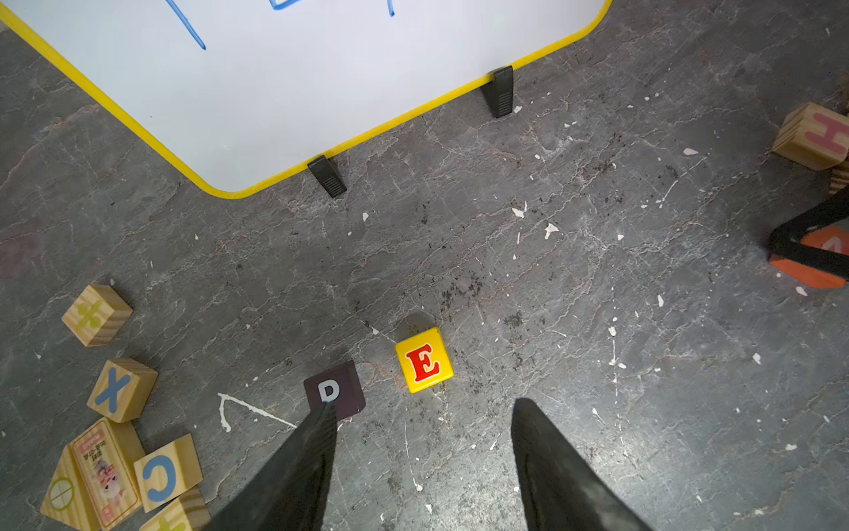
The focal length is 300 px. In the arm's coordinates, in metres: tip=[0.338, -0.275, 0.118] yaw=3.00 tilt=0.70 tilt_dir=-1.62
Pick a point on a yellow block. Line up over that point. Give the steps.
Yellow block: pixel (169, 474)
Going straight down, the gripper lands at: (435, 376)
Offset right in the picture ≈ -0.169 m
Offset up in the picture ≈ -0.057 m
Picture right, in the arm's axes = (cos(yaw), sin(yaw)) = (cos(3.00), sin(3.00)) = (-0.990, 0.141)
Picture up, in the arm's axes = (-sin(yaw), cos(yaw)) = (-0.141, -0.990)
Move = offset right · picture right + offset up · picture up = -0.169 · (-0.990, 0.141) + (-0.057) · (-0.141, -0.990) = (0.175, 0.033) m
Goal = tip + move = (0.338, -0.275) + (0.175, 0.033) = (0.513, -0.242) m
Distance to move = √(0.175² + 0.033²) = 0.178 m
Lined up to begin with (within 0.02 m)? 0.178 ≥ 0.02, so no
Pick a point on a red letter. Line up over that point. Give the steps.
Red letter: pixel (420, 360)
Going straight down, the gripper lands at: (435, 376)
Offset right in the picture ≈ -0.009 m
Offset up in the picture ≈ 0.009 m
Picture right, in the arm's axes = (cos(yaw), sin(yaw)) = (cos(3.00), sin(3.00)) = (-0.990, 0.141)
Picture up, in the arm's axes = (-sin(yaw), cos(yaw)) = (-0.141, -0.990)
Move = offset right · picture right + offset up · picture up = -0.009 · (-0.990, 0.141) + 0.009 · (-0.141, -0.990) = (0.008, -0.010) m
Goal = tip + move = (0.338, -0.275) + (0.008, -0.010) = (0.346, -0.285) m
Distance to move = √(0.008² + (-0.010)²) = 0.013 m
Lined up to begin with (within 0.02 m)? 0.013 < 0.02, so yes
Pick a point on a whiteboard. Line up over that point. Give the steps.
Whiteboard: pixel (249, 85)
Going straight down, the gripper lands at: (435, 376)
Offset right in the picture ≈ -0.099 m
Offset up in the picture ≈ 0.150 m
Picture right, in the arm's axes = (cos(yaw), sin(yaw)) = (cos(3.00), sin(3.00)) = (-0.990, 0.141)
Picture up, in the arm's axes = (-sin(yaw), cos(yaw)) = (-0.141, -0.990)
Move = offset right · picture right + offset up · picture up = -0.099 · (-0.990, 0.141) + 0.150 · (-0.141, -0.990) = (0.077, -0.162) m
Goal = tip + move = (0.338, -0.275) + (0.077, -0.162) = (0.415, -0.437) m
Distance to move = √(0.077² + (-0.162)²) = 0.179 m
Lined up to begin with (within 0.02 m)? 0.179 ≥ 0.02, so no
